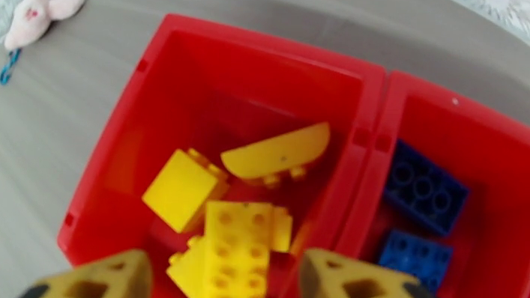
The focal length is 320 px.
Is a rightward sweep from the image centre the one that risks meeting the blue lego @ (419, 188)?
1. no
2. yes
2. yes
Turned upside down by a half turn, would the image show the blue lego @ (419, 188) in its right half?
1. no
2. yes
1. no
